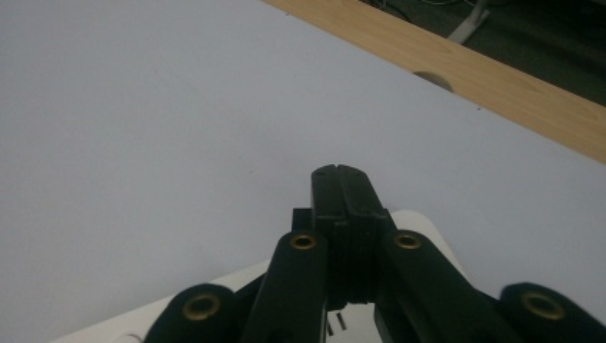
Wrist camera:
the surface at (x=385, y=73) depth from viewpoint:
27.1 centimeters.
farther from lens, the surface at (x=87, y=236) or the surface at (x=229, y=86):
The surface at (x=229, y=86).
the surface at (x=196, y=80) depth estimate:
25.7 centimeters.
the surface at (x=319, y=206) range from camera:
7.8 centimeters.
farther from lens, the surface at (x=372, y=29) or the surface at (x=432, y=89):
The surface at (x=372, y=29).
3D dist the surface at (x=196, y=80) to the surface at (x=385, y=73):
16.1 centimeters.
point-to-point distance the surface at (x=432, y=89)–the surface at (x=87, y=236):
27.3 centimeters.
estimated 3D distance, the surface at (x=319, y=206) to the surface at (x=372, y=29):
28.4 centimeters.
